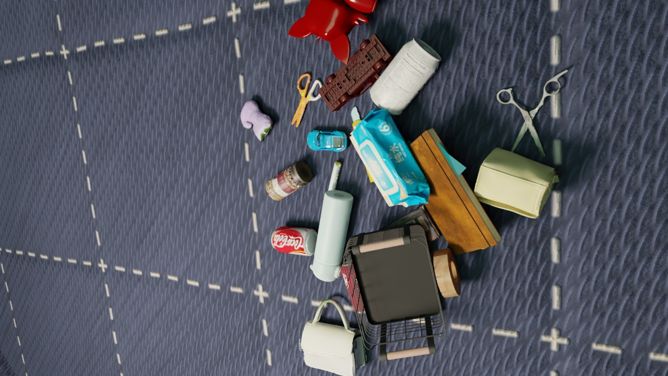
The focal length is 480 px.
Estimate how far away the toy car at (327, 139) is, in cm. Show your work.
Edges: (307, 140), (347, 141)
Real size across the line of sight ~ 9.0 cm
Size in the image = sqrt((347 - 307)**2 + (141 - 140)**2) = 40 px
Depth = focal length * real size / size in the image = 480 * 9.0 / 40 = 108.0 cm
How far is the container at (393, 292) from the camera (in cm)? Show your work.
Edges: (379, 230), (406, 357)
Real size across the line of sight ~ 25.8 cm
Size in the image = sqrt((406 - 379)**2 + (357 - 230)**2) = 130 px
Depth = focal length * real size / size in the image = 480 * 25.8 / 130 = 95.3 cm
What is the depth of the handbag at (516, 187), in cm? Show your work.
Edges: (479, 169), (549, 196)
Real size across the line of sight ~ 13.1 cm
Size in the image = sqrt((549 - 479)**2 + (196 - 169)**2) = 75 px
Depth = focal length * real size / size in the image = 480 * 13.1 / 75 = 83.8 cm
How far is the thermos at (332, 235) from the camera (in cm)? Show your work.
Edges: (341, 191), (323, 281)
Real size across the line of sight ~ 20.9 cm
Size in the image = sqrt((341 - 323)**2 + (281 - 191)**2) = 92 px
Depth = focal length * real size / size in the image = 480 * 20.9 / 92 = 109.0 cm
